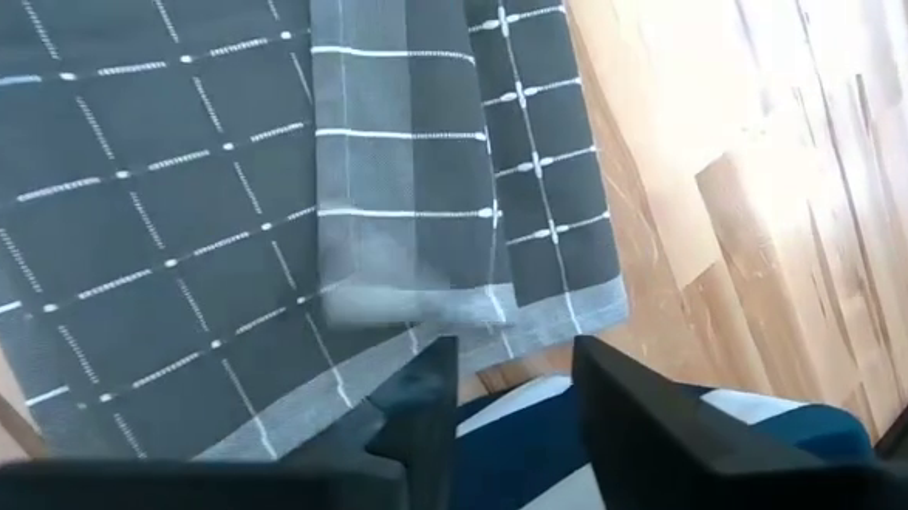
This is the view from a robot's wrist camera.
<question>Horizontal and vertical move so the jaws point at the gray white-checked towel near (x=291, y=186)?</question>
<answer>8cm to the left and 2cm up, roughly.</answer>
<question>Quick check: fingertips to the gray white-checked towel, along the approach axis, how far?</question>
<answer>Looks like 9cm.</answer>
